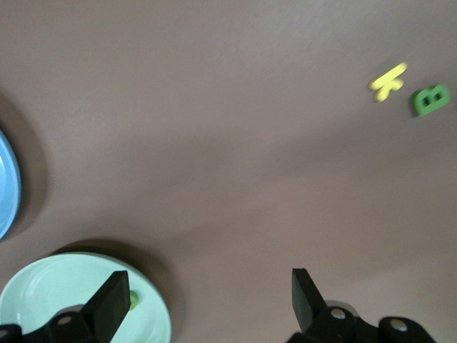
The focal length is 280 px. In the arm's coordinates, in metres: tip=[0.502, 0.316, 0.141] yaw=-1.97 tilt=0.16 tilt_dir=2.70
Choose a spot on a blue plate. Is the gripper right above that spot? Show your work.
Blue plate: at (10, 176)
Going straight down, the gripper lands at: (219, 190)
Offset right in the image ~ -0.220 m
Offset up in the image ~ 0.021 m
Image right, in the arm's axes = (cos(yaw), sin(yaw)) = (cos(-1.97), sin(-1.97)) = (-0.389, -0.921)
Image up, in the arm's axes = (-sin(yaw), cos(yaw)) = (0.921, -0.389)
Move = offset right * image right + offset up * image up = -0.220 * (-0.389, -0.921) + 0.021 * (0.921, -0.389) = (0.105, 0.194) m
Target = tip + move = (0.502, 0.316) + (0.105, 0.194) = (0.607, 0.510) m
Distance to move = sqrt(0.105**2 + 0.194**2) = 0.221 m
Lined up (within 0.02 m)? 0.221 >= 0.02, so no
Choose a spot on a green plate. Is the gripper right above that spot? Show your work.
Green plate: at (58, 282)
Going straight down, the gripper lands at: (219, 190)
Offset right in the image ~ -0.196 m
Offset up in the image ~ -0.113 m
Image right, in the arm's axes = (cos(yaw), sin(yaw)) = (cos(-1.97), sin(-1.97)) = (-0.389, -0.921)
Image up, in the arm's axes = (-sin(yaw), cos(yaw)) = (0.921, -0.389)
Move = offset right * image right + offset up * image up = -0.196 * (-0.389, -0.921) + (-0.113) * (0.921, -0.389) = (-0.028, 0.224) m
Target = tip + move = (0.502, 0.316) + (-0.028, 0.224) = (0.474, 0.540) m
Distance to move = sqrt((-0.028)**2 + 0.224**2) = 0.226 m
Lined up (within 0.02 m)? 0.226 >= 0.02, so no
